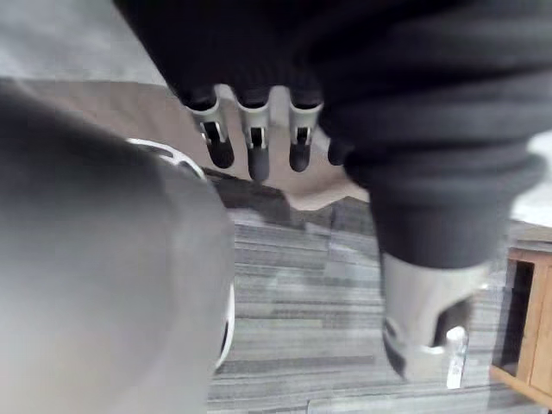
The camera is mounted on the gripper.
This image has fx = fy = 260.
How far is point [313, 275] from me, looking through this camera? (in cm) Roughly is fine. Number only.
63

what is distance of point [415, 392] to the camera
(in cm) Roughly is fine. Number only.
75

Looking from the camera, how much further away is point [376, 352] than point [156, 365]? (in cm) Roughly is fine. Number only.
59

